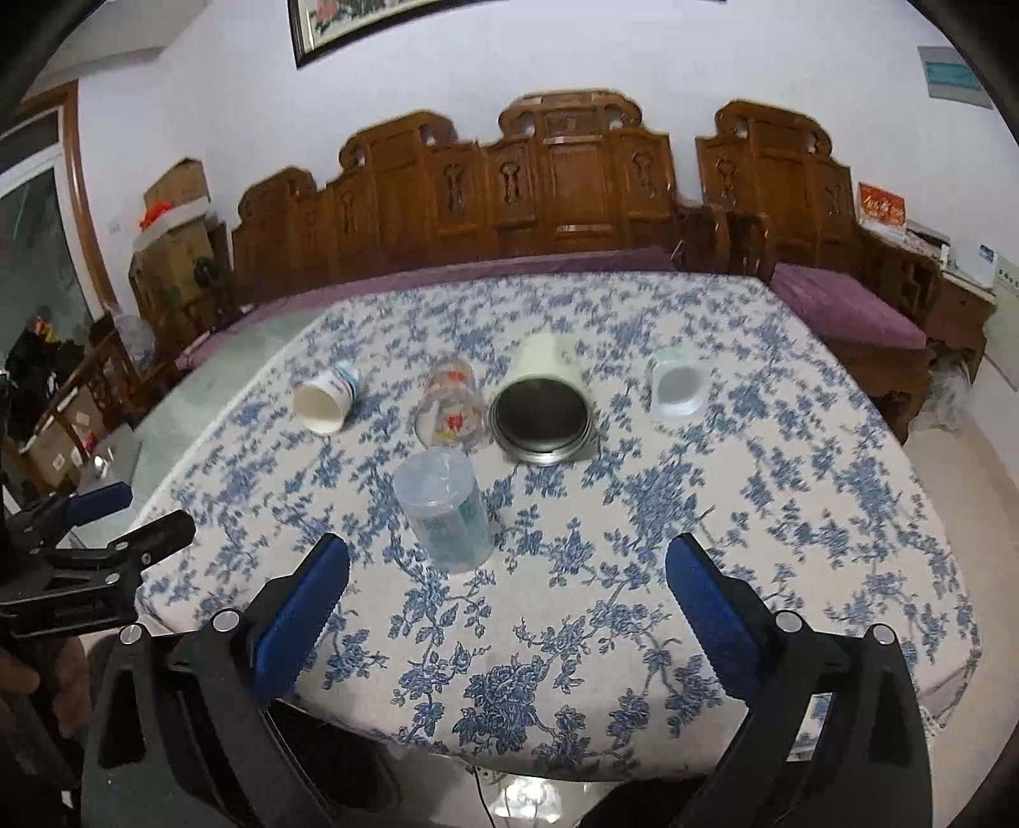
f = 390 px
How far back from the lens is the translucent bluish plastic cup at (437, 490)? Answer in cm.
Approximately 24.2 cm.
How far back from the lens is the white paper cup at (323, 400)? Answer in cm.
Approximately 42.7 cm.
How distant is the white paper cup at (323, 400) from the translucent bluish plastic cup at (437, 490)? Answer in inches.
Approximately 10.3 in.
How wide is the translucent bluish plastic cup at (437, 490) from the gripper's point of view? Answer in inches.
Approximately 2.0 in.
